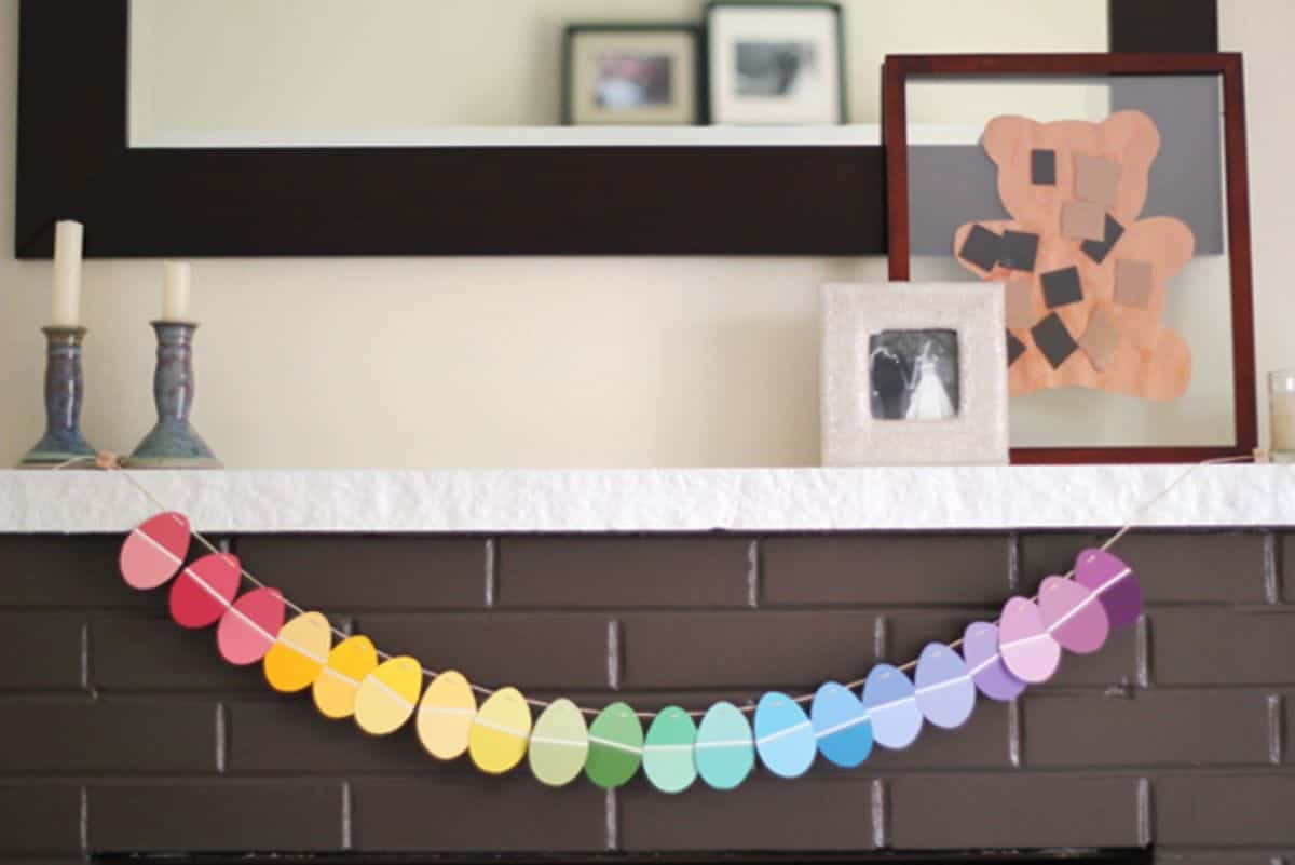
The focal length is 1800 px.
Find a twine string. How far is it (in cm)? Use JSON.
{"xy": [109, 461], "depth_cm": 138.0}
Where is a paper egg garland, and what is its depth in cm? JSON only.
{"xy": [616, 722], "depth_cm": 133.7}
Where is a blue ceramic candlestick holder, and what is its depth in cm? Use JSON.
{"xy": [174, 407], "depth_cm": 144.7}
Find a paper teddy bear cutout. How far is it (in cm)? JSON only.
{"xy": [1082, 257], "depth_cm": 150.8}
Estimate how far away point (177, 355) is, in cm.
144.6
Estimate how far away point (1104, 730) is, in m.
1.359
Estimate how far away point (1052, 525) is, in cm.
134.4
